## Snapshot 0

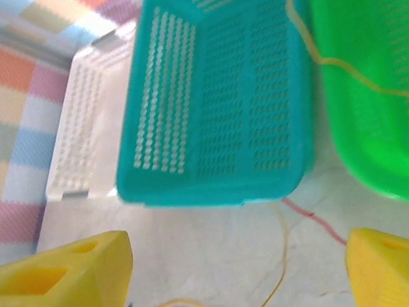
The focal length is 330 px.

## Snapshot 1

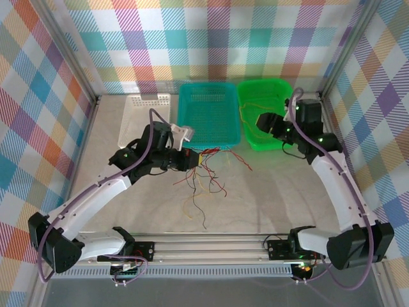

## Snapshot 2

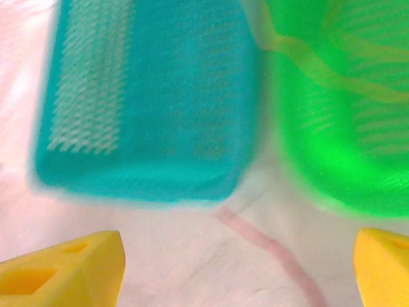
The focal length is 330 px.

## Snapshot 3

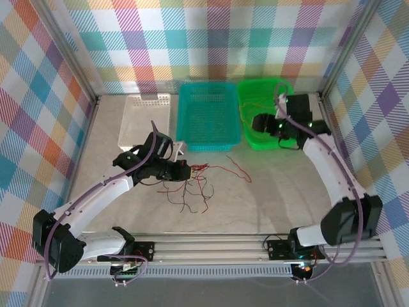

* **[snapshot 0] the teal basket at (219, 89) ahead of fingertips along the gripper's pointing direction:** 39.8 centimetres
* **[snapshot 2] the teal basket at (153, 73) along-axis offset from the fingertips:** 35.1 centimetres
